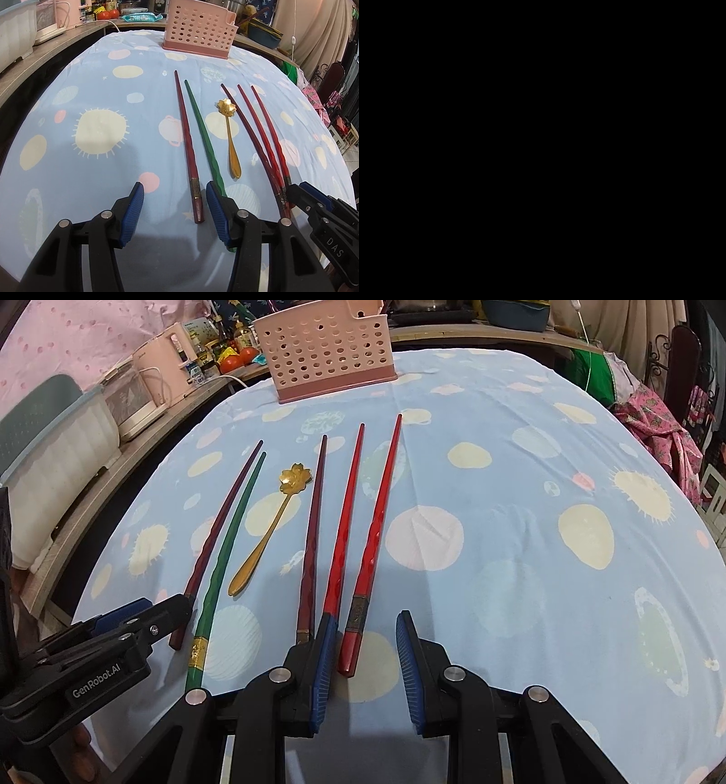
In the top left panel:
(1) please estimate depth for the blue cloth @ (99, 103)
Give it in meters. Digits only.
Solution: 0.174
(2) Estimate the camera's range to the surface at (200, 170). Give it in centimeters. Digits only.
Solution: 14.3
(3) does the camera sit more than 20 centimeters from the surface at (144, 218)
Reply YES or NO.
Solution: NO.
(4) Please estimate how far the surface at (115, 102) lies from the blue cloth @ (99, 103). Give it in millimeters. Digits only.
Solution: 22
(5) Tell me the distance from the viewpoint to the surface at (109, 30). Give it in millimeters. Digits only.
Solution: 483
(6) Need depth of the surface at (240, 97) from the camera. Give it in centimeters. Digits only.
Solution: 23.5
